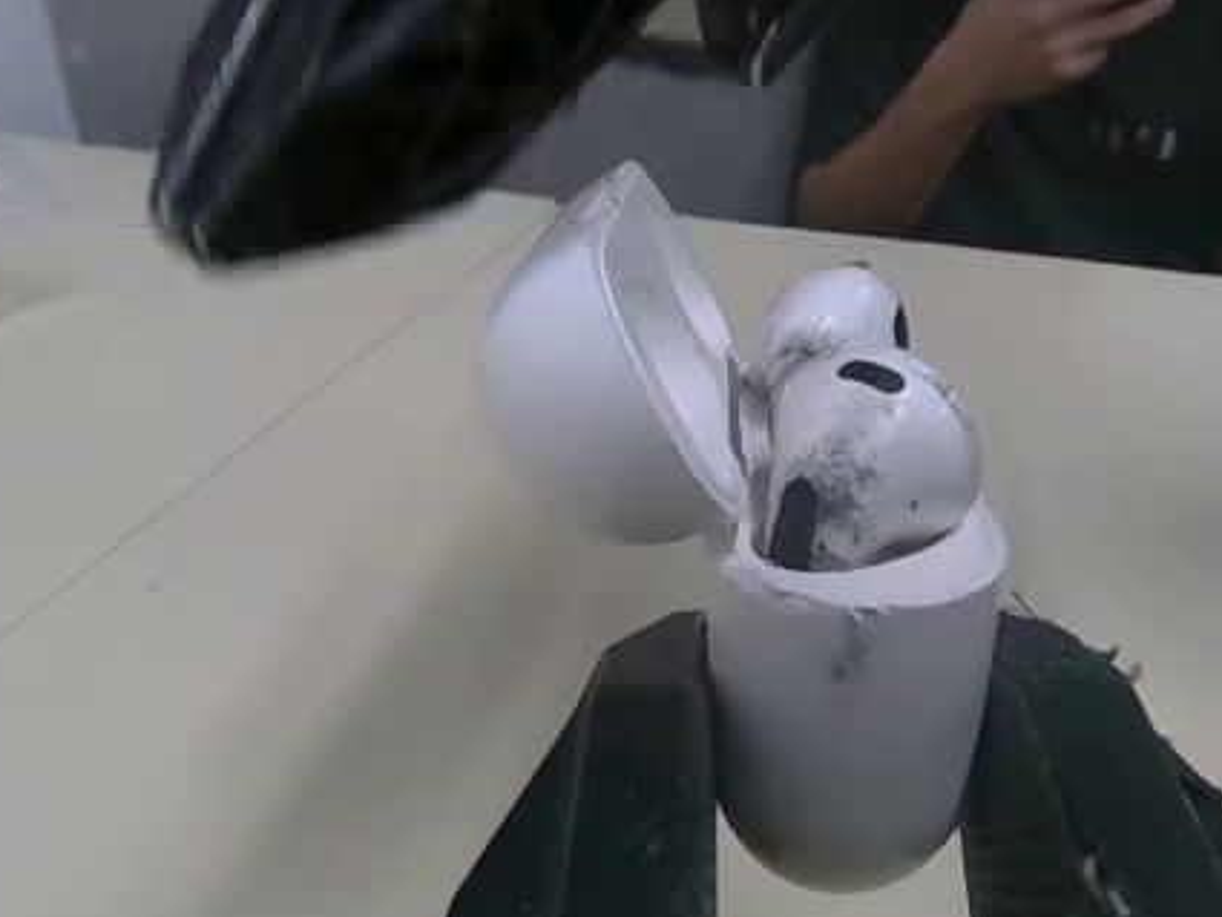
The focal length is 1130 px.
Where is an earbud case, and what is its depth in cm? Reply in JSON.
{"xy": [849, 676], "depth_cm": 7.1}
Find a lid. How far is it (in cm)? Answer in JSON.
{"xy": [608, 346], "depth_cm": 7.1}
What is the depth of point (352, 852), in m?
0.226
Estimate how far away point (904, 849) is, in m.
0.080
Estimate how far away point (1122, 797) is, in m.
0.066
